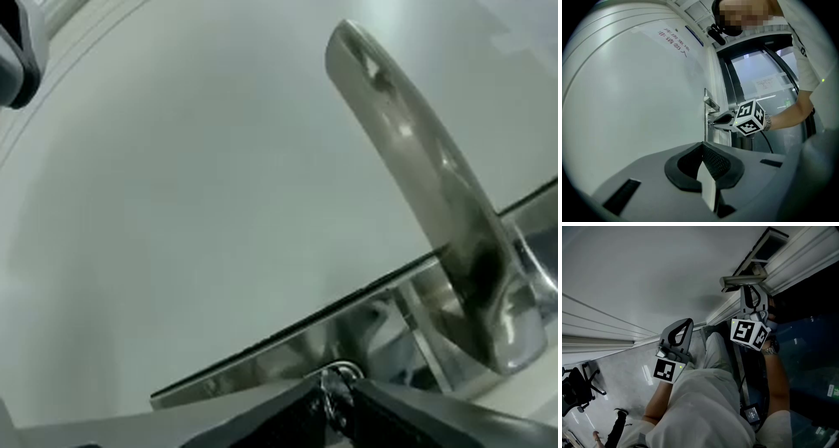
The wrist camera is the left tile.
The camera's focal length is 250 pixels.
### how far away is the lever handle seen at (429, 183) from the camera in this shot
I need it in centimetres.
approx. 6.7 centimetres

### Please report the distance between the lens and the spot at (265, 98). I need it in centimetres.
approx. 17.3 centimetres

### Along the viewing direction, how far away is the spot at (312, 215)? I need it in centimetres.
approx. 14.4 centimetres

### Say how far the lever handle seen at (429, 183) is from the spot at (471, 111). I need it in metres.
approx. 0.114 metres

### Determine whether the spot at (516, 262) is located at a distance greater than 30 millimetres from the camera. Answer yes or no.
yes

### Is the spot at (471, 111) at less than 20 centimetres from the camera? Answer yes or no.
yes

